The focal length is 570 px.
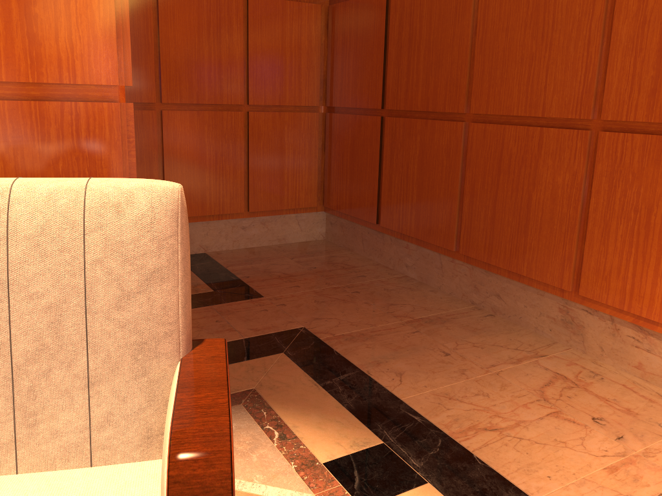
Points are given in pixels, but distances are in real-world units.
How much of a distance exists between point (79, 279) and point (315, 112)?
348 centimetres

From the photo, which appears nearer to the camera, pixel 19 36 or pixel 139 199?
pixel 139 199

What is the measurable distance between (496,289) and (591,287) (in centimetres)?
64

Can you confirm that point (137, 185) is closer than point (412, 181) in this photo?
Yes

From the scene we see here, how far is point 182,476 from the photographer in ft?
2.95

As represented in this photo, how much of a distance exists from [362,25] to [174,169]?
5.41ft

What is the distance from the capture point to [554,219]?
2.74 meters

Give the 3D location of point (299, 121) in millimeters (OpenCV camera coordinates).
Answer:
(-242, -798, 4418)

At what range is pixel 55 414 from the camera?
1195mm

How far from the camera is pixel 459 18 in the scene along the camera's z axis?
317 cm

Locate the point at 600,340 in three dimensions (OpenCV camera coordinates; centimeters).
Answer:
(124, 53, 264)

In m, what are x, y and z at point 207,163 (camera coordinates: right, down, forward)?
(-0.89, -0.44, 4.12)

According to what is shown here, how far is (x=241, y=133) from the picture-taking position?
165 inches

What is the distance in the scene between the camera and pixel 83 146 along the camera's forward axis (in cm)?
167

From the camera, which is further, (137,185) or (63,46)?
(63,46)

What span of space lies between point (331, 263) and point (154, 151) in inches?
57.1

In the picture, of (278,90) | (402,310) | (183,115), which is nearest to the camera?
(402,310)

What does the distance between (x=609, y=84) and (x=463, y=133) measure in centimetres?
91

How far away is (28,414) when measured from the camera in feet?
3.89

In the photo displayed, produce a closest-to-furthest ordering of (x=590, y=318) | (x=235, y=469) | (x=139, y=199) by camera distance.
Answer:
(x=139, y=199) < (x=235, y=469) < (x=590, y=318)

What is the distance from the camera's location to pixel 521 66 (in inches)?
111

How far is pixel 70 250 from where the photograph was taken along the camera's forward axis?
46.5 inches

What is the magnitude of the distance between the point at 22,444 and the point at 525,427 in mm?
1642
